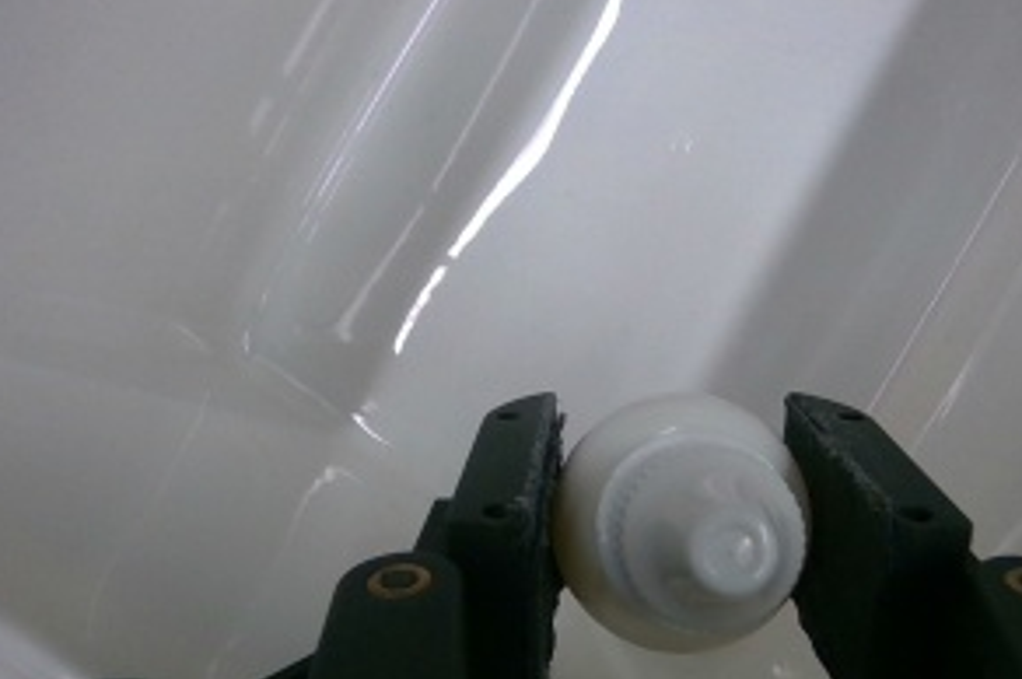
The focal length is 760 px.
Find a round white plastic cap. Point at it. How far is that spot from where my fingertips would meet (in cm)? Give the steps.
Where the fingertips would meet: at (670, 457), depth: about 11.4 cm
Round white plastic cap: at (680, 544), depth: about 8.0 cm
Forward = object depth - fingertip depth = 8.0 - 11.4 = -3.4 cm
Right of the fingertips: about -0.2 cm
Down from the fingertips: about 0.7 cm
Straight-line distance = sqrt(forward^2 + right^2 + down^2) = sqrt((-3.4)^2 + (-0.2)^2 + 0.7^2) = 3.5 cm
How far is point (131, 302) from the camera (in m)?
0.202
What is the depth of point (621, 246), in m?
0.195
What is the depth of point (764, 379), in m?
0.193
